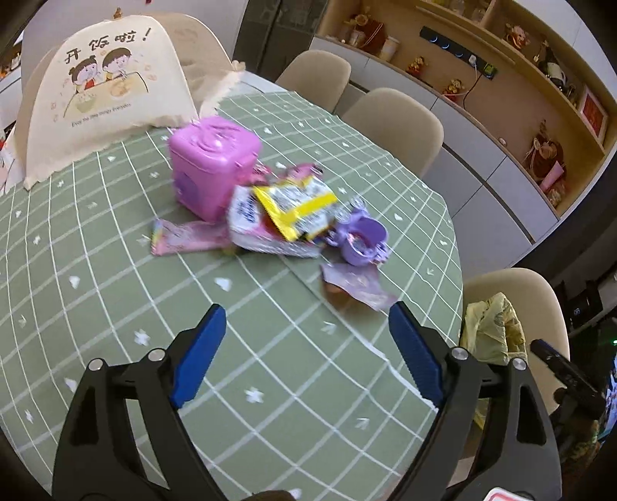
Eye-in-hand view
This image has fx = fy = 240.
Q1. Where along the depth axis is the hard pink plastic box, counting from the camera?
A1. Approx. 19.4 centimetres.

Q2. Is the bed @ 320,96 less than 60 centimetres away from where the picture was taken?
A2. No bed in view, so I can't say.

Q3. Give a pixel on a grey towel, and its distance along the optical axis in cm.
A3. I'd need a view that shows the grey towel, and this one doesn't.

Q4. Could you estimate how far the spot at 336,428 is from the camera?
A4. Approx. 16.9 centimetres.

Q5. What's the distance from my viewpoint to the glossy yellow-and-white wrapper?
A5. Approx. 23.1 centimetres.

